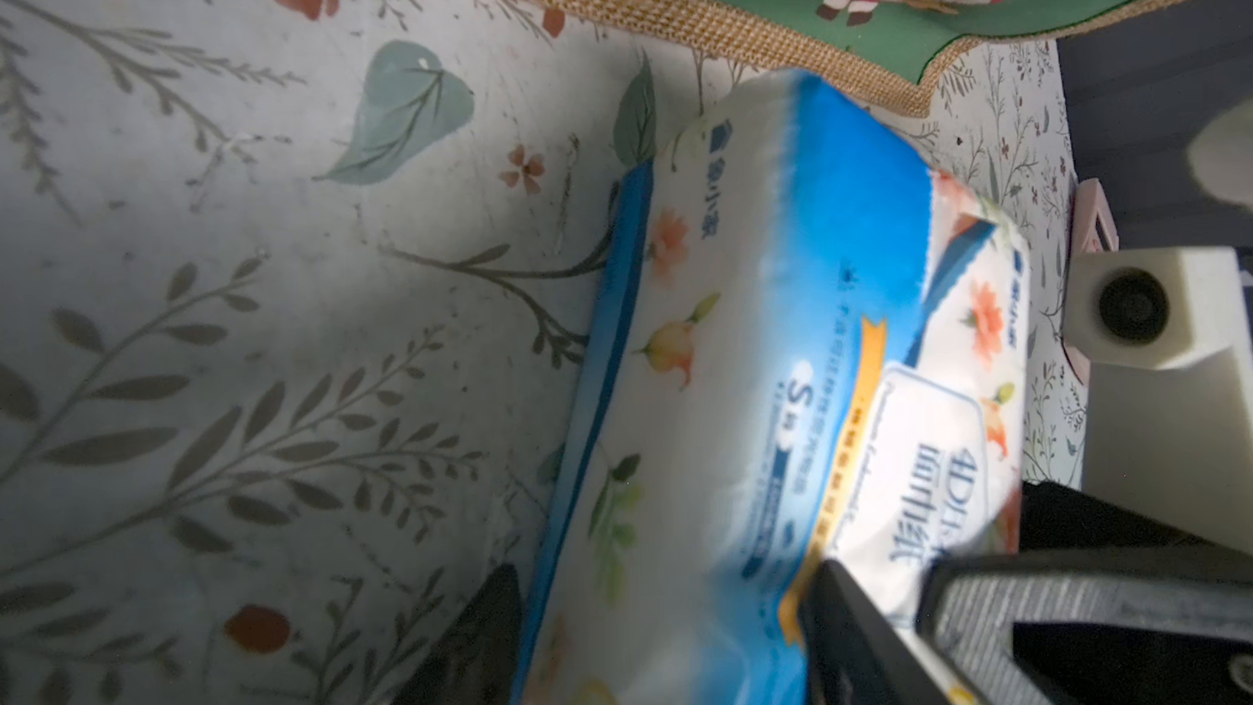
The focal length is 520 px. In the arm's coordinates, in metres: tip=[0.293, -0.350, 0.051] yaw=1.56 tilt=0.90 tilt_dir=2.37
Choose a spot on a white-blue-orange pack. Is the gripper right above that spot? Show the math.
White-blue-orange pack: pixel (799, 407)
Spot straight below the gripper: (664, 588)
Gap right in the image ≈ 0.007 m
Gap up in the image ≈ 0.031 m
Image right, in the arm's axes = (cos(yaw), sin(yaw)) = (cos(1.56), sin(1.56)) = (0.011, 1.000)
Image up, in the arm's axes = (-sin(yaw), cos(yaw)) = (-1.000, 0.011)
Move = gap right × image right + gap up × image up = 0.007 × (0.011, 1.000) + 0.031 × (-1.000, 0.011) = (-0.031, 0.007) m
Goal = tip + move = (0.293, -0.350) + (-0.031, 0.007) = (0.262, -0.343) m
Length of the move = √((-0.031)² + 0.007²) = 0.032 m
Lined up (within 0.02 m)? 0.032 ≥ 0.02, so no
